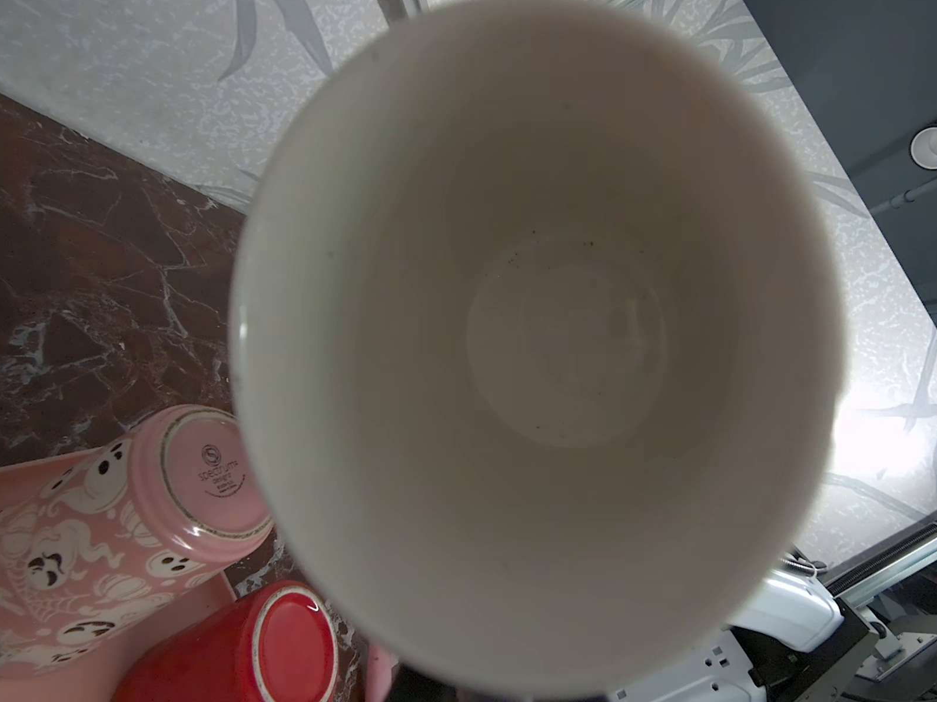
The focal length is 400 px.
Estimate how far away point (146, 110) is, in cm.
46.7
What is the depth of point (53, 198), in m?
0.347
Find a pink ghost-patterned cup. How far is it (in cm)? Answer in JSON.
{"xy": [156, 512], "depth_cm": 17.9}
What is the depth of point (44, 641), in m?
0.187
